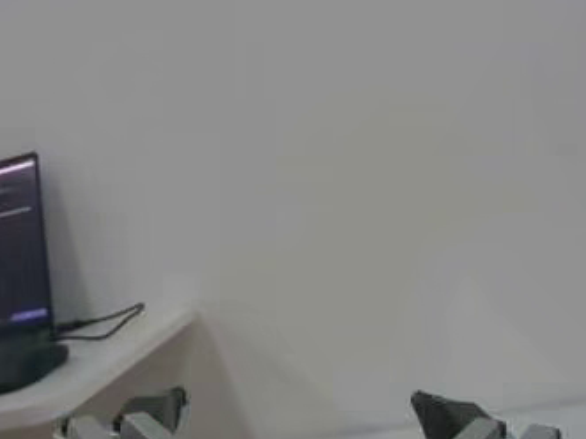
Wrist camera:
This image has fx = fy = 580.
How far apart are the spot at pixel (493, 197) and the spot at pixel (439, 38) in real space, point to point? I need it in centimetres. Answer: Roughly 20.4 centimetres.
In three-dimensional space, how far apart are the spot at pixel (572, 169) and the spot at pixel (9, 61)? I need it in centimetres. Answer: Roughly 76.7 centimetres.
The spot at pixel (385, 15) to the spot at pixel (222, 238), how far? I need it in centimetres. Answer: Roughly 35.0 centimetres.
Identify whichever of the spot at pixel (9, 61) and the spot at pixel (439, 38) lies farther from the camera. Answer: The spot at pixel (9, 61).
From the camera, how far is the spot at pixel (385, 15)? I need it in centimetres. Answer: Roughly 73.5 centimetres.
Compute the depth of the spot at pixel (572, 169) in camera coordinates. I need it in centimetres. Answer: Roughly 70.4 centimetres.
